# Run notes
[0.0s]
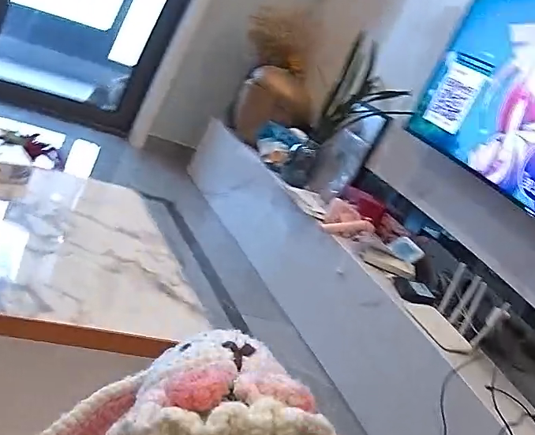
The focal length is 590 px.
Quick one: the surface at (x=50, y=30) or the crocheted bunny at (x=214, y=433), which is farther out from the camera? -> the surface at (x=50, y=30)
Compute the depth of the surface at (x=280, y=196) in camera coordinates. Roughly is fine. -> 207 centimetres
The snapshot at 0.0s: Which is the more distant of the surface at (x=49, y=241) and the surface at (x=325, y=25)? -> the surface at (x=325, y=25)
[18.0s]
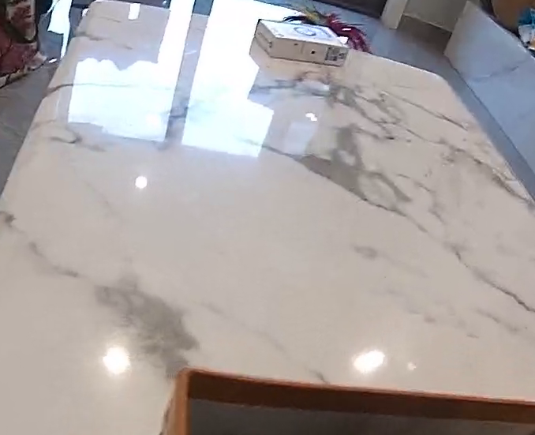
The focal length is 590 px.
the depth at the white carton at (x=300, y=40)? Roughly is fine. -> 79 centimetres
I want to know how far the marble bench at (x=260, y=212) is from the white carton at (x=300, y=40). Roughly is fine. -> 38 centimetres
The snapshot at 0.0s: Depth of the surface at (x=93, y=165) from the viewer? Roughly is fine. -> 234 centimetres
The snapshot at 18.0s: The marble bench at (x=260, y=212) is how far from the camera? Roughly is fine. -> 50 centimetres
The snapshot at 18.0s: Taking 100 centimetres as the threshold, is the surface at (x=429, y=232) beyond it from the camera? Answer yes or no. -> no
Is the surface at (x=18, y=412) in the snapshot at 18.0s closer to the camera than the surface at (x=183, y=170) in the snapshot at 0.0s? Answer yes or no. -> yes
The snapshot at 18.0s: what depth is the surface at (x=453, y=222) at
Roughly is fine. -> 59 centimetres
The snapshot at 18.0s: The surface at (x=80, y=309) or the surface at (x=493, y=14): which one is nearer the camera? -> the surface at (x=80, y=309)
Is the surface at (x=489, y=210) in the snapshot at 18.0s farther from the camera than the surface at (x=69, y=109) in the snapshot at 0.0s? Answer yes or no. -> no
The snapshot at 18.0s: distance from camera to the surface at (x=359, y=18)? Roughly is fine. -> 264 centimetres
